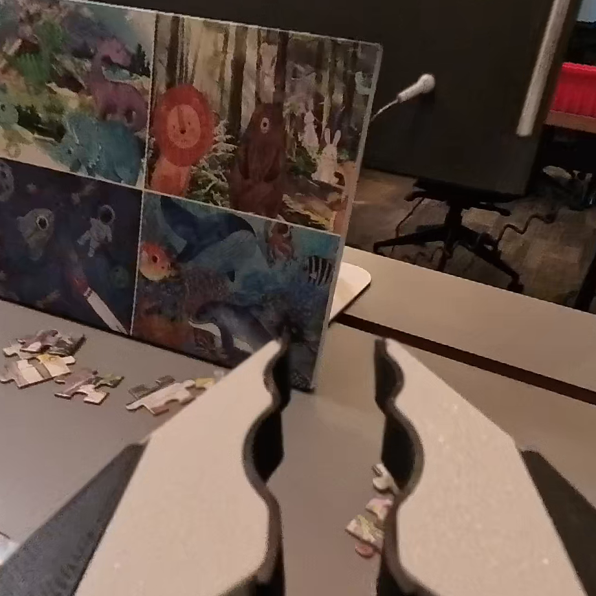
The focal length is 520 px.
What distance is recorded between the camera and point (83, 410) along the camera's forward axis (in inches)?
13.40

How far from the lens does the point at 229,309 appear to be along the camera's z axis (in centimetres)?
38.8

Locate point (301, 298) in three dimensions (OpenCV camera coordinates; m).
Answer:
(0.004, 0.004, 0.366)

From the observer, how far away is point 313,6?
381 millimetres

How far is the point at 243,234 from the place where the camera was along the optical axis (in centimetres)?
37.8

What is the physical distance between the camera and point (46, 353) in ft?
1.295

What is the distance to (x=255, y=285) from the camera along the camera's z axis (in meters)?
0.378

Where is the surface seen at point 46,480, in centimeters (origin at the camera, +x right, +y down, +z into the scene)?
(-13.7, 10.3, 28.3)

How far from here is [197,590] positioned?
0.210ft

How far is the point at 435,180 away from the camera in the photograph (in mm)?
362

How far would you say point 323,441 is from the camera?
0.327 meters

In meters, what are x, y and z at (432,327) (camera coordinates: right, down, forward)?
(0.126, 0.032, 0.476)
